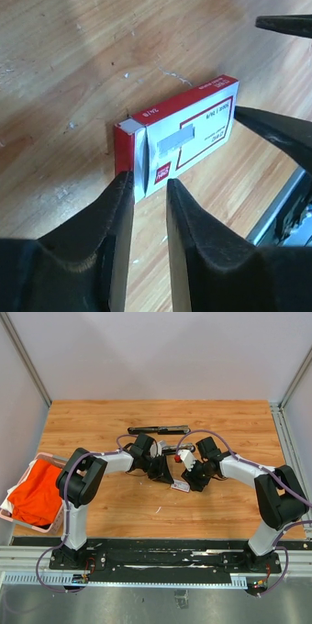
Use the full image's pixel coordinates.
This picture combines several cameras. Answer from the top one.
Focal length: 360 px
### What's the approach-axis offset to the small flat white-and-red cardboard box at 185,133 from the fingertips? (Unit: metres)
0.026 metres along the approach axis.

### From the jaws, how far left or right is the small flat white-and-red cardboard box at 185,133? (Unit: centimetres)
Looks like 1.7 centimetres to the right.

